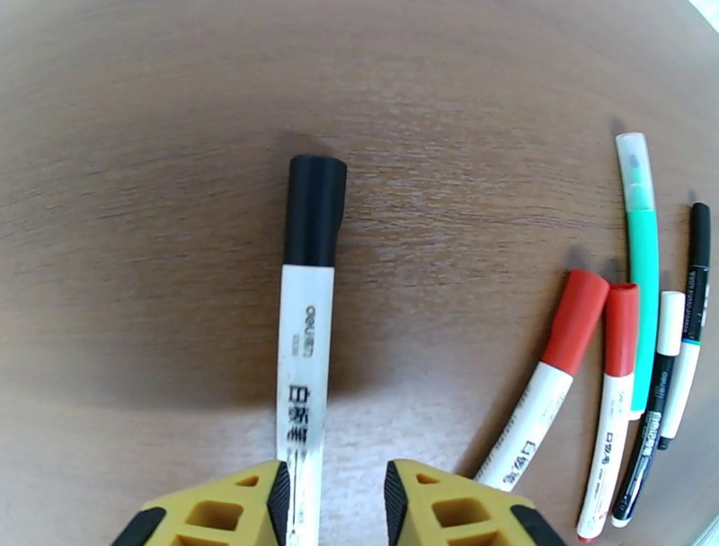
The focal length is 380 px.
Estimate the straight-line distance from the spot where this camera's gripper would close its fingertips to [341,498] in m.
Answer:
0.046

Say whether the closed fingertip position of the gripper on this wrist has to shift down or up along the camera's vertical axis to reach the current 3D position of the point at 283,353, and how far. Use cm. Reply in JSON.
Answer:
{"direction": "up", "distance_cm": 2.9}

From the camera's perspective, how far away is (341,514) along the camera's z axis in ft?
0.409

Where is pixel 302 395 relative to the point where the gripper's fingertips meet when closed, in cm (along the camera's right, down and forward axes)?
(-1.3, -1.7, 1.4)

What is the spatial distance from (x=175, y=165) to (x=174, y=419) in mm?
84

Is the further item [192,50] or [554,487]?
[554,487]

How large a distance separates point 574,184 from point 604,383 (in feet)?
0.285

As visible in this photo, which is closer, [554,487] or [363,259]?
[363,259]

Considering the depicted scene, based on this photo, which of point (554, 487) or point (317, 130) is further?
point (554, 487)

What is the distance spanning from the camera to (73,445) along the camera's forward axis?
110mm

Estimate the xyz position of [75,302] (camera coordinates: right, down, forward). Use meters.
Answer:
(-0.093, 0.006, 0.107)

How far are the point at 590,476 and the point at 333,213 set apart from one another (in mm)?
181

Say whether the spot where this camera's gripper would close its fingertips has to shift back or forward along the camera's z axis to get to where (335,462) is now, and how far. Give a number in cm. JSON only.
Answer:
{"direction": "forward", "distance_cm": 3.2}

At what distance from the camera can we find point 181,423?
0.115 meters

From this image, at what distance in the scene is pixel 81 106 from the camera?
0.332 feet

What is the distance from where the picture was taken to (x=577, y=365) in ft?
0.381

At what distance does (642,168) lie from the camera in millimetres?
118

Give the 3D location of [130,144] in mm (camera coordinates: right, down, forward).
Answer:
(-70, -47, 106)

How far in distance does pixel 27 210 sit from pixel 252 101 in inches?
3.75

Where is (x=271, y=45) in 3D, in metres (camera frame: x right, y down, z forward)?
(-0.024, -0.082, 0.109)

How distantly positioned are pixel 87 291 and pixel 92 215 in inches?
1.03

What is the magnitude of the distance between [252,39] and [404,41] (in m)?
0.054

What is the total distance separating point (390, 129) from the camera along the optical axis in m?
0.116

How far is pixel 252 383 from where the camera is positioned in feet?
0.383

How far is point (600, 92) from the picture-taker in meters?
0.126
